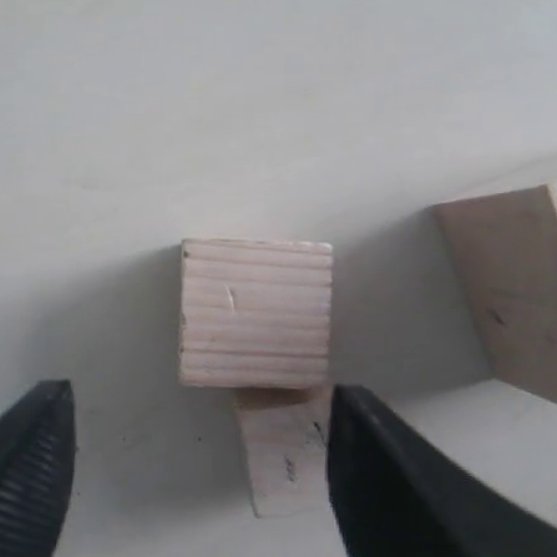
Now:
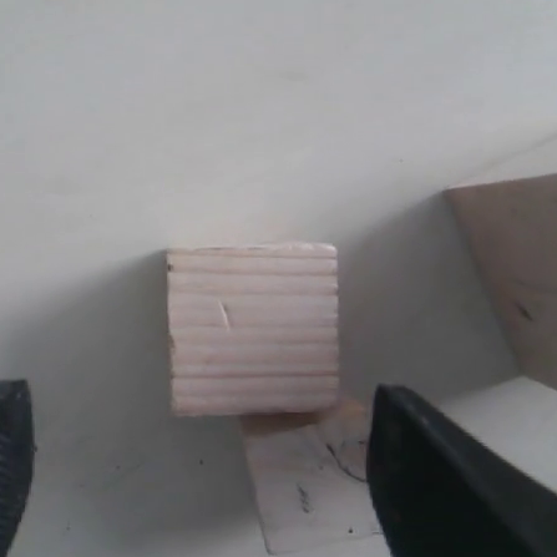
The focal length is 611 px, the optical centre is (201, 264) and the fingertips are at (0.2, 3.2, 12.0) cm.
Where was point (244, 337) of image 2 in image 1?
[247, 319]
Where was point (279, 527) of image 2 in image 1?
[267, 493]
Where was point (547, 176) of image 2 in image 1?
[516, 191]
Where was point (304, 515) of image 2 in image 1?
[289, 483]
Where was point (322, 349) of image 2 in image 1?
[315, 334]
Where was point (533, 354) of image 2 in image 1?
[504, 357]
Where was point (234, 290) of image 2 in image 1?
[240, 277]
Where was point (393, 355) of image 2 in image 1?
[379, 353]
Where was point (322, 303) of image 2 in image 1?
[317, 293]
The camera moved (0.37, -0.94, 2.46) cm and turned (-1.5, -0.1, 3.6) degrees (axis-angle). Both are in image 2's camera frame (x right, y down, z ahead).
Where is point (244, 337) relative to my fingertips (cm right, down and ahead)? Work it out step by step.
Match in image 1: (247, 319)
Lens distortion: small
With the camera's turn undone = (247, 319) rotated by (1.5, 0.1, -3.6) degrees = (251, 300)
Disparity in y = 300 - 337 = -37 px
Pixels from centre = 300 - 264 = 36 px
Depth = (focal length * move down - pixels from centre * move ahead) / disparity = (611 * (-0.94) - 36 * 2.46) / (-37) = (-574.34 - 88.56) / (-37) = -662.9 / (-37) = 17.9 cm
Right of the camera = (x - centre x) * depth / focal length = (244 - 201) * 17.9 / 611 = 1.3 cm
Down from the camera = (y - centre y) * depth / focal length = (337 - 264) * 17.9 / 611 = 2.1 cm
From the fingertips = (right, down, depth) - fingertips = (1.3, 2.1, 17.9) - (0.2, 3.2, 12.0) = (1.1, -1.1, 5.9) cm
Between the fingers? no
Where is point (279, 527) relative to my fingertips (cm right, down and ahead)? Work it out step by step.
Match in image 1: (267, 493)
Lens distortion: small
With the camera's turn undone = (267, 493) rotated by (1.5, 0.1, -3.6) degrees = (281, 470)
Disparity in y = 470 - 527 = -57 px
Pixels from centre = 470 - 264 = 206 px
Depth = (focal length * move down - pixels from centre * move ahead) / disparity = (611 * (-0.94) - 206 * 2.46) / (-57) = (-574.34 - 506.76) / (-57) = -1081.1 / (-57) = 19.0 cm
Right of the camera = (x - centre x) * depth / focal length = (279 - 201) * 19.0 / 611 = 2.4 cm
Down from the camera = (y - centre y) * depth / focal length = (527 - 264) * 19.0 / 611 = 8.2 cm
From the fingertips = (right, down, depth) - fingertips = (2.4, 8.2, 19.0) - (0.2, 3.2, 12.0) = (2.2, 5.0, 7.0) cm
Between the fingers? no
